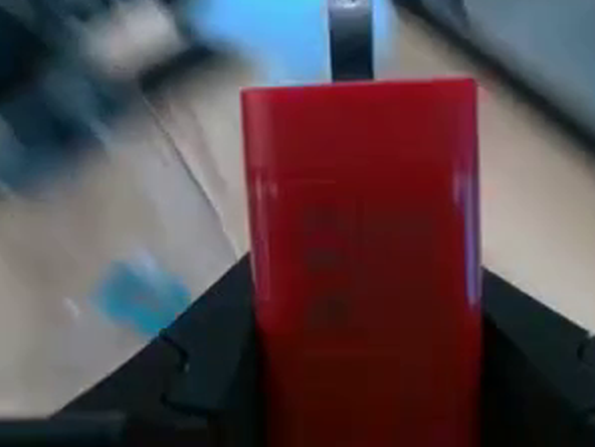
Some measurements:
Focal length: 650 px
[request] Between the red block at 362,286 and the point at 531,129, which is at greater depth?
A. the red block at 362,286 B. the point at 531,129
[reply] B
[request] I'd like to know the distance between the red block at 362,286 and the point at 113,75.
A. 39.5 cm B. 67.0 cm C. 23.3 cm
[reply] B
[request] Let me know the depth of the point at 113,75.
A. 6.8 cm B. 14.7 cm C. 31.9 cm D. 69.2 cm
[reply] D
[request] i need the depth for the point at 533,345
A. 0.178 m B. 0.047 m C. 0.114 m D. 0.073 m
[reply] D
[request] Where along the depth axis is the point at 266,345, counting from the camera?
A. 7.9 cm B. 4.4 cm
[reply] A
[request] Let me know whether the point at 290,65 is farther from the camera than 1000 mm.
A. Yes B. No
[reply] B
